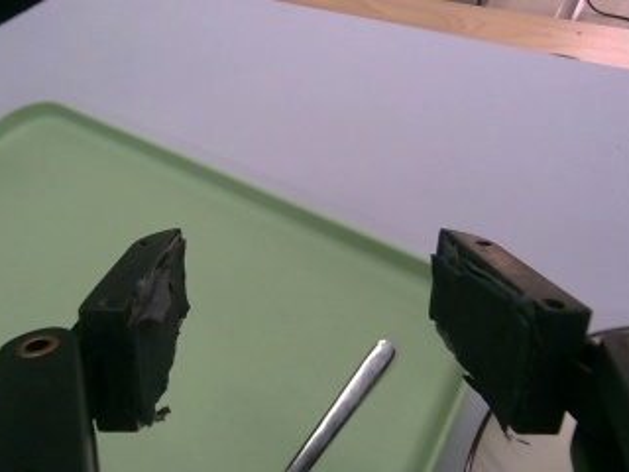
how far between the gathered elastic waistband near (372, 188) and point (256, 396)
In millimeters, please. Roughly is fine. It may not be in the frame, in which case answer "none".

none

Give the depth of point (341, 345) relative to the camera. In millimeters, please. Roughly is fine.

207 mm

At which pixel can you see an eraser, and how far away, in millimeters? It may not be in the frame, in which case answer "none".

none

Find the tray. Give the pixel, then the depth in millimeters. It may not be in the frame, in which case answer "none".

(56, 225), 262 mm

